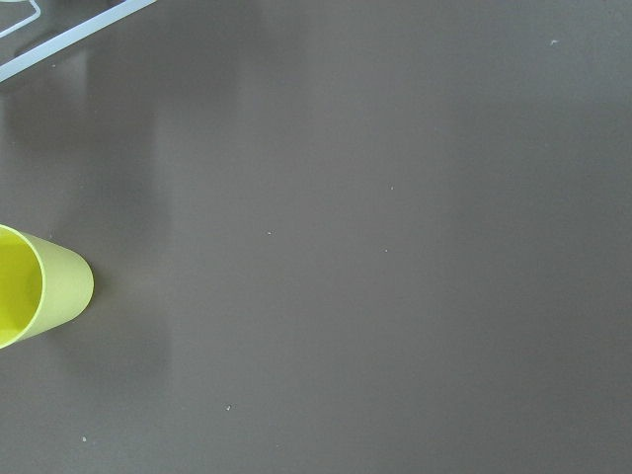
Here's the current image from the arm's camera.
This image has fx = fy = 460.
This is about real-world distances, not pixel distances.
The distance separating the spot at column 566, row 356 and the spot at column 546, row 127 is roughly 178 mm.
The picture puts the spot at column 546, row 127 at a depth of 362 mm.
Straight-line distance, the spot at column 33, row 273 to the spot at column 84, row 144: 105 mm.
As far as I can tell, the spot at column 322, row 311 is 347 mm from the camera.
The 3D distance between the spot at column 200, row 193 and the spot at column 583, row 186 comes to 297 mm.
